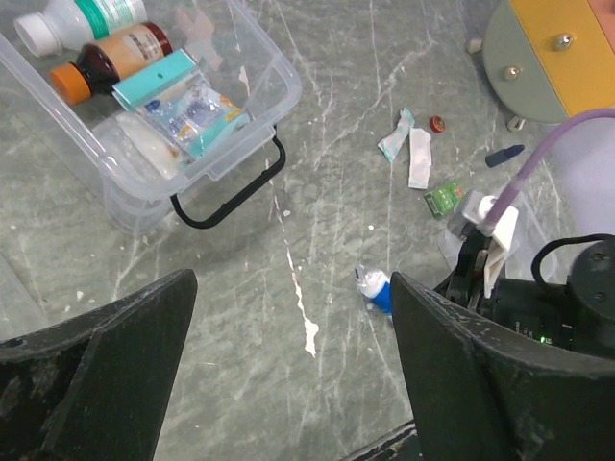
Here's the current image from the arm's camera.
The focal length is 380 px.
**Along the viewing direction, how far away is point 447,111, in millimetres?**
It's about 584 millimetres away.

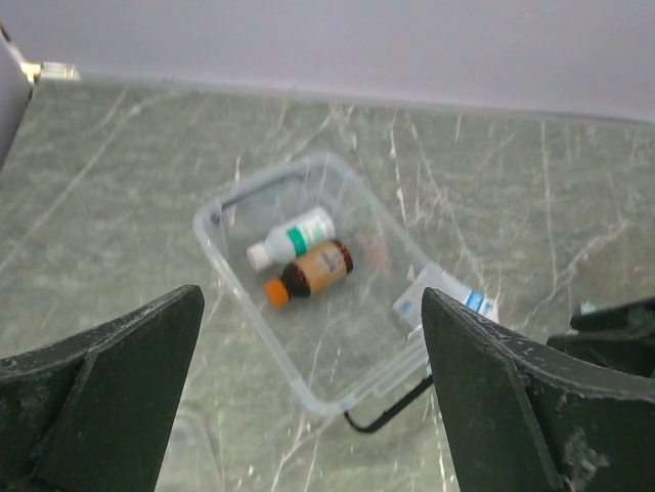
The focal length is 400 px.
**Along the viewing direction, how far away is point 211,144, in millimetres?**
It's about 544 millimetres away.

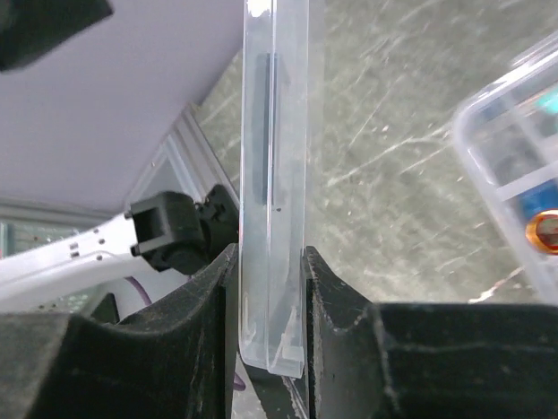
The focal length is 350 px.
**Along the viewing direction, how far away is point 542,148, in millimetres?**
It's about 192 millimetres away.

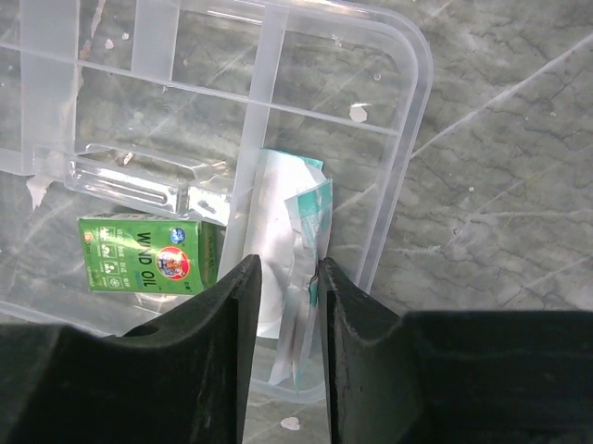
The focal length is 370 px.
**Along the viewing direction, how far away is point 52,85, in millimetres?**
It's about 166 millimetres away.

